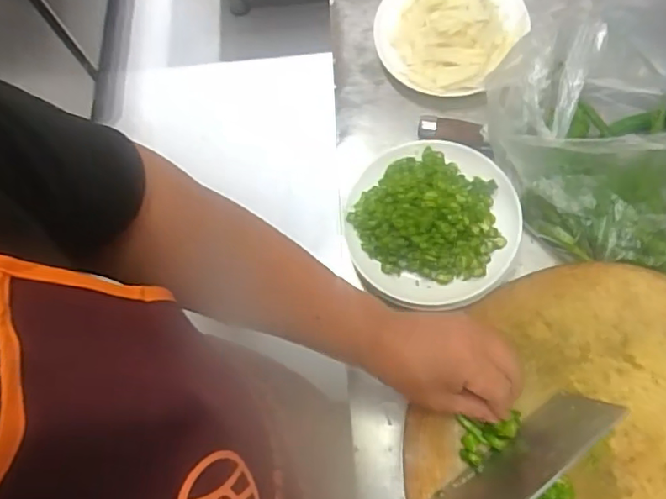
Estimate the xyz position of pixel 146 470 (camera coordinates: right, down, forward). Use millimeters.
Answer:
(-89, 107, 282)

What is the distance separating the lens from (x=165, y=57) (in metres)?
2.106

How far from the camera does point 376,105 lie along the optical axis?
2.447 feet

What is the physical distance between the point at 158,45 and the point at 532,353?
1.973 metres

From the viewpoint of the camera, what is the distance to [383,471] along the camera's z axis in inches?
22.90

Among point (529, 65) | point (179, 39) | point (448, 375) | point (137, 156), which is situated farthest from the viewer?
point (179, 39)

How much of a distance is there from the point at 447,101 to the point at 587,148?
25.8cm

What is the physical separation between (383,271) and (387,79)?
26.7 centimetres

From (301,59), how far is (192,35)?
54.4 centimetres

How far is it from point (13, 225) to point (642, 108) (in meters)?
0.671

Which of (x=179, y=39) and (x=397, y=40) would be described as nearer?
(x=397, y=40)

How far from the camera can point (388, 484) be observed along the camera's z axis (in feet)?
1.888

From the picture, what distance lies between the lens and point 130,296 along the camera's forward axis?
332 millimetres

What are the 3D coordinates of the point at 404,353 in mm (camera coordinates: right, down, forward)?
(59, 83, 454)

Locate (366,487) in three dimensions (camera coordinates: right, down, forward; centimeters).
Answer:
(3.5, 24.4, 57.7)

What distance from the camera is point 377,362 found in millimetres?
462

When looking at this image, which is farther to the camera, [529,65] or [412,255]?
[412,255]

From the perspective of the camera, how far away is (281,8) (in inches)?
72.66

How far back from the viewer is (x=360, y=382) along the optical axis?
62.8 centimetres

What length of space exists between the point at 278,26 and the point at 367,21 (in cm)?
114.5

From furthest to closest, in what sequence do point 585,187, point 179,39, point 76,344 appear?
point 179,39 → point 585,187 → point 76,344

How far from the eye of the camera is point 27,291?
0.262m

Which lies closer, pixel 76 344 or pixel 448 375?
pixel 76 344
